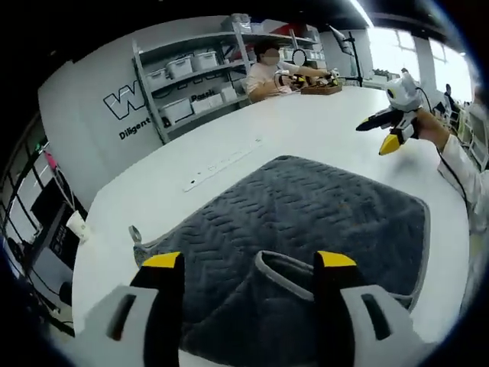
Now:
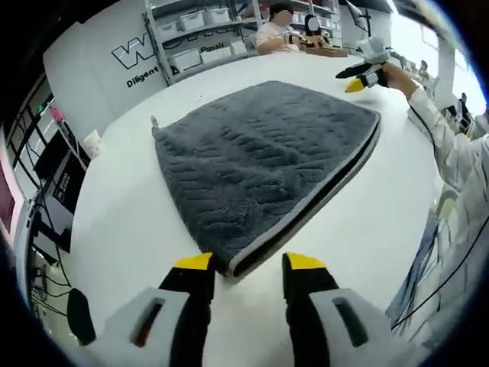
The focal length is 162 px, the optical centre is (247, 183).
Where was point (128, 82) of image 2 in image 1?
[121, 134]
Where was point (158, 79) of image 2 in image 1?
[150, 130]
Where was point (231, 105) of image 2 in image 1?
[236, 218]
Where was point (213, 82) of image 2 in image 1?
[205, 151]
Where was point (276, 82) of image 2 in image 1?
[289, 160]
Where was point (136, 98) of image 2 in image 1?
[129, 150]
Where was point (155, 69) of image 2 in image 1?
[147, 120]
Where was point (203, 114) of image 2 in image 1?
[197, 235]
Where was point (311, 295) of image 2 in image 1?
on the gripper
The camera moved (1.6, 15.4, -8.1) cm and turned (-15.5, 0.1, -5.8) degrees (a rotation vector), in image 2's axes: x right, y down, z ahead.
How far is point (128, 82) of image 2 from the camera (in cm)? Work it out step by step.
In image 1: (121, 134)
Lens distortion: too large to triangulate
Depth by eye: about 154.7 cm
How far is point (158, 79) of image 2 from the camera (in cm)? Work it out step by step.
In image 1: (150, 130)
Lens distortion: too large to triangulate
Depth by eye: about 182.4 cm
